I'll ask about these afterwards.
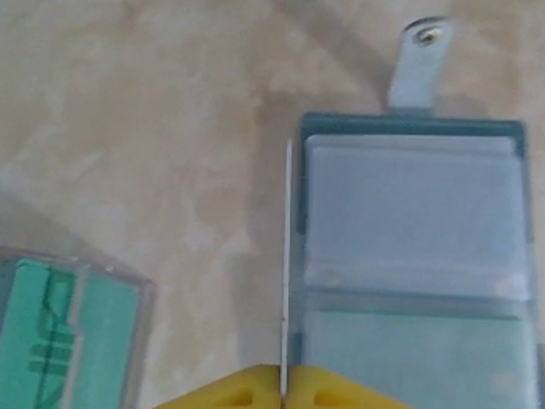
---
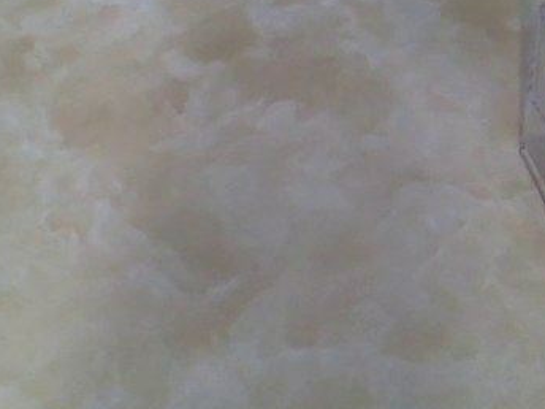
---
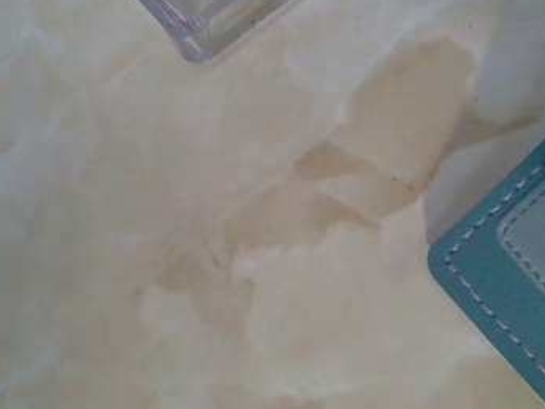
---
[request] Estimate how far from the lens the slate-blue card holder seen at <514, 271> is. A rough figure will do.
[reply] around 0.10 metres
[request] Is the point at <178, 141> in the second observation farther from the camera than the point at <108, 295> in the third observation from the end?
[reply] yes
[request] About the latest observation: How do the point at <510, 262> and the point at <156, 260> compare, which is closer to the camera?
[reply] the point at <510, 262>
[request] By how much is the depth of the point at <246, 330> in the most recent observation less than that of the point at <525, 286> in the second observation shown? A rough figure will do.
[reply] 0.12 metres
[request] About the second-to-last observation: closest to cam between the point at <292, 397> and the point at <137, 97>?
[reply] the point at <292, 397>
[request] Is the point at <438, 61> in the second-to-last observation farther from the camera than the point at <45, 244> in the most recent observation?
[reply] yes
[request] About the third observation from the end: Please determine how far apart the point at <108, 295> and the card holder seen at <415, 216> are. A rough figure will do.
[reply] around 0.13 metres
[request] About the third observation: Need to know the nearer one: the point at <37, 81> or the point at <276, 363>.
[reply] the point at <276, 363>
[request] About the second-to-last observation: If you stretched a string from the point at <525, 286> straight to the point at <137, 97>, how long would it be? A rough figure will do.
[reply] around 0.20 metres
